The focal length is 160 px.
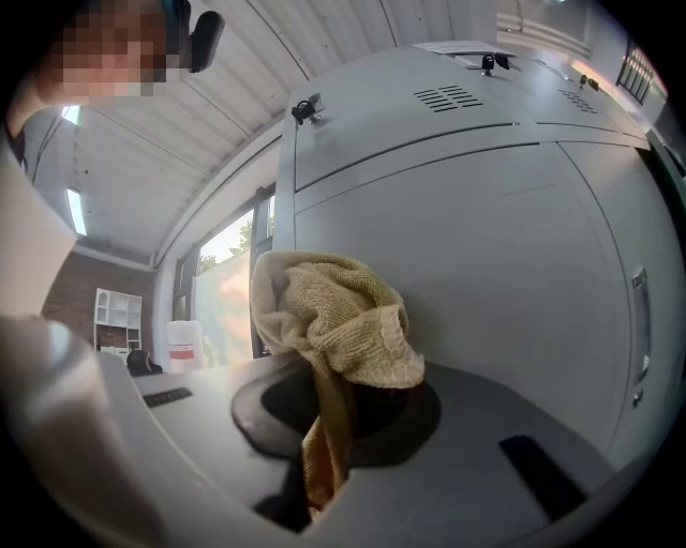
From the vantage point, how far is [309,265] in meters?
0.10

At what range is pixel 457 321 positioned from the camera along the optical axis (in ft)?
0.28

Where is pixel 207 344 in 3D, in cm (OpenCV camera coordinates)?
(-161.9, 91.3, 151.0)

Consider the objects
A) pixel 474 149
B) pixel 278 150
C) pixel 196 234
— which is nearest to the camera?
pixel 474 149

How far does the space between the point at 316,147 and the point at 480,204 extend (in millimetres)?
189

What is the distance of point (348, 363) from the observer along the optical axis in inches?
2.93

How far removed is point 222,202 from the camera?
150.6 cm

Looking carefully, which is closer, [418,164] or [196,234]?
[418,164]

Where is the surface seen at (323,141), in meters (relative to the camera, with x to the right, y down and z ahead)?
(-0.023, -0.160, 0.172)

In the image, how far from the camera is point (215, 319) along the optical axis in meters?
1.48

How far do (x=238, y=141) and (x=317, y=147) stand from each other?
173.8 centimetres

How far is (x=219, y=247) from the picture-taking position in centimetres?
174.4

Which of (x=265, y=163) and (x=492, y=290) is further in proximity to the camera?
(x=265, y=163)

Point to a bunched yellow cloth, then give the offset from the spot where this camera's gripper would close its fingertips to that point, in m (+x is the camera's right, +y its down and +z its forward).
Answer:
[342,309], offset (0.007, -0.031, -0.021)

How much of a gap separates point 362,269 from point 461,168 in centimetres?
11.6

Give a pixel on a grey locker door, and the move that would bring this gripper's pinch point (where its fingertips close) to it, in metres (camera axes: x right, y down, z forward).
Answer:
[482,257], offset (0.098, -0.060, -0.022)

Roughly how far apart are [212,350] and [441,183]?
2.27 metres

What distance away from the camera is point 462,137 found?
102mm

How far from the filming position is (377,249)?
115mm
